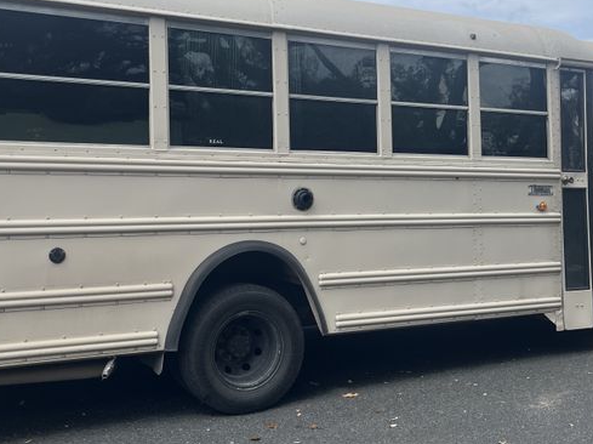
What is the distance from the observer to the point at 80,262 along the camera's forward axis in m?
4.86

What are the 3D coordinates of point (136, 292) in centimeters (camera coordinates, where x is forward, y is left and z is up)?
(499, 93, -41)

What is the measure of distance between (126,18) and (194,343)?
2.00 m

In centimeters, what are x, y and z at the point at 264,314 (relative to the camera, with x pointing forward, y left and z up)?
(545, 20, -59)

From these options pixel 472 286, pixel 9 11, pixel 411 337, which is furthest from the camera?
pixel 411 337

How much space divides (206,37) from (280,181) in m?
1.03

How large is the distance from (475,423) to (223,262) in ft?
6.00

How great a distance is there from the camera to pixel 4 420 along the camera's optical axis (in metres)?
5.26

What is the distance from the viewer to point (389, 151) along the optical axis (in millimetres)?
5975

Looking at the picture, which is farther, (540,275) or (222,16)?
(540,275)

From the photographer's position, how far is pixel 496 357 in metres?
7.00

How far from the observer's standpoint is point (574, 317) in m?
6.93

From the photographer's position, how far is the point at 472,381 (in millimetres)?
6183

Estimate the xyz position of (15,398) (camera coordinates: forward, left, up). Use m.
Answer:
(5.77, 1.88, -1.18)

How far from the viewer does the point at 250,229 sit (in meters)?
5.38

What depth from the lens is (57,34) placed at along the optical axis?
4.84 m

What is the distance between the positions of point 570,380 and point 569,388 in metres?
0.26

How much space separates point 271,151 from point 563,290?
2879 mm

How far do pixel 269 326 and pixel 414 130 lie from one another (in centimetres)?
179

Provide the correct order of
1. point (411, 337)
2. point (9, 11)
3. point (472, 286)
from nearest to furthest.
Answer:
point (9, 11) < point (472, 286) < point (411, 337)

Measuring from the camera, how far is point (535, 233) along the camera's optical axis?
263 inches

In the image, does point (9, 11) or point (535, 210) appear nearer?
point (9, 11)
